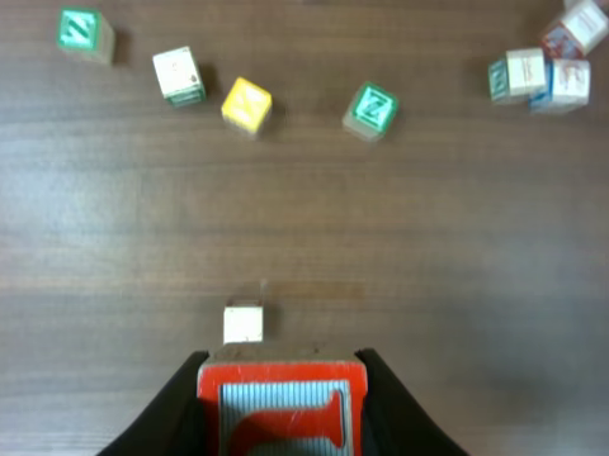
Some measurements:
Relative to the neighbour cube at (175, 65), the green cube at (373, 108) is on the right in the image.
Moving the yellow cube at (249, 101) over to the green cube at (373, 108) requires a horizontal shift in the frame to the right.
